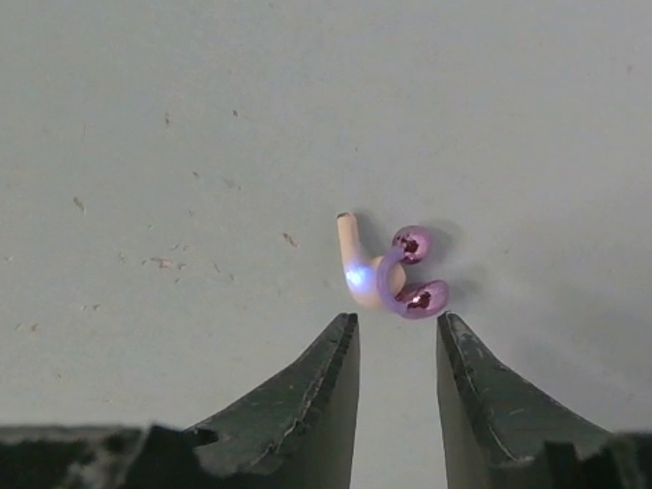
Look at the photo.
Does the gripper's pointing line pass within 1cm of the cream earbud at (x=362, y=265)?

Nope.

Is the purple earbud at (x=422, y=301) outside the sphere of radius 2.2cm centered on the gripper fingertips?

Yep.

